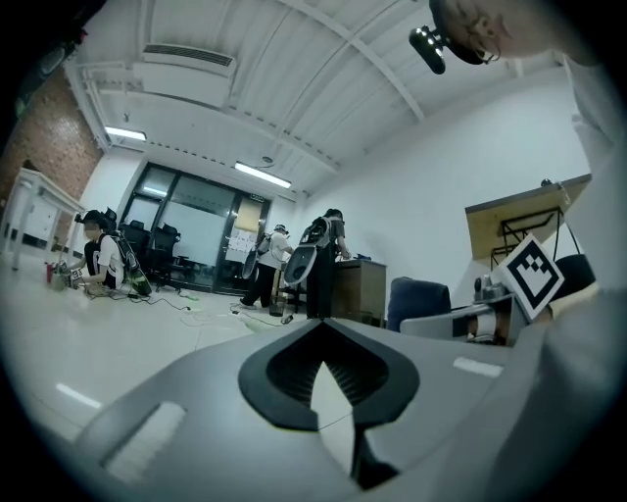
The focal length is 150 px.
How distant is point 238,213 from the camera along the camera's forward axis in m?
3.338

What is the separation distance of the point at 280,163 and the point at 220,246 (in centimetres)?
227.9

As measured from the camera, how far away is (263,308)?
2.111m

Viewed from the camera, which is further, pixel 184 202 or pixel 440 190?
pixel 184 202

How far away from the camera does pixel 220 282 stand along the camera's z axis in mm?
2866

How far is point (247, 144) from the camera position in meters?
2.419

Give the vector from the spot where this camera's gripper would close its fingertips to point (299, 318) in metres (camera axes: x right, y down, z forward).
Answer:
(-0.236, 0.838, 1.676)

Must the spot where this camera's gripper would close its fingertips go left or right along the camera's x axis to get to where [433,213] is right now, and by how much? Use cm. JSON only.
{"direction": "right", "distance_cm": 121.0}

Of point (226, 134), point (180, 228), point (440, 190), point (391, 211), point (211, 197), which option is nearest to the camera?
point (440, 190)

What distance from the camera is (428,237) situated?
1306 mm

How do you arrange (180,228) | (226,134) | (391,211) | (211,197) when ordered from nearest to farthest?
(391,211), (226,134), (180,228), (211,197)

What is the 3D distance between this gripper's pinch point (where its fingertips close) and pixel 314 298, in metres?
1.524

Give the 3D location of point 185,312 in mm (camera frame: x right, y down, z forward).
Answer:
(-1241, 601, 1061)

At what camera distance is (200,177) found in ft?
9.538

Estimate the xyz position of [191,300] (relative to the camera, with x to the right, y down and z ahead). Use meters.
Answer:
(-1.715, 0.708, 1.604)

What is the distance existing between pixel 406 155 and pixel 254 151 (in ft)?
9.135

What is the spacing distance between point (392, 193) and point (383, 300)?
1353 mm

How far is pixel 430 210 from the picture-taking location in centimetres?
132.6

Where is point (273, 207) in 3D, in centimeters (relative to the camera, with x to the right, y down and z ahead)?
(-110.8, -106.3, 363.0)

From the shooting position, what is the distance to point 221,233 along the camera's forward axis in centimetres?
305.1

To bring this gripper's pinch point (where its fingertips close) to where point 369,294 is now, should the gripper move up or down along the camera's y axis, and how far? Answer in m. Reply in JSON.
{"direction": "down", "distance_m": 0.402}

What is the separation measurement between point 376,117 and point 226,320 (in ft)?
10.836

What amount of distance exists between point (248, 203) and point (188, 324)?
128.49 inches

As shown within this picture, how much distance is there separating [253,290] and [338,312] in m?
1.308

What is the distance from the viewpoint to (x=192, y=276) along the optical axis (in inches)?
100.82

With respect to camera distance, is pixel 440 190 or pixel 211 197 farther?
pixel 211 197
